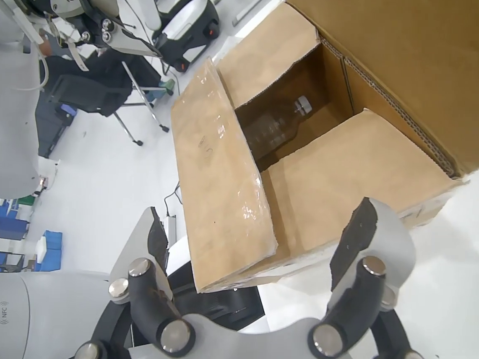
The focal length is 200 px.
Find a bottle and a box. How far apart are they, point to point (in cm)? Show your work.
Bottle: at (277, 125), depth ≈ 37.8 cm
Box: at (412, 85), depth ≈ 12.4 cm
Offset in the image plane ≈ 9.4 cm
Depth offset = 37.8 − 12.4 = 25.4 cm
Distance = √(offset in the image plane² + depth offset²) = √(9.4² + 25.4²) = 27.1 cm
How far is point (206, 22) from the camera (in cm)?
162.7
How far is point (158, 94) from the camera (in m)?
2.007
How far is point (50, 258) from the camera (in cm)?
240.3
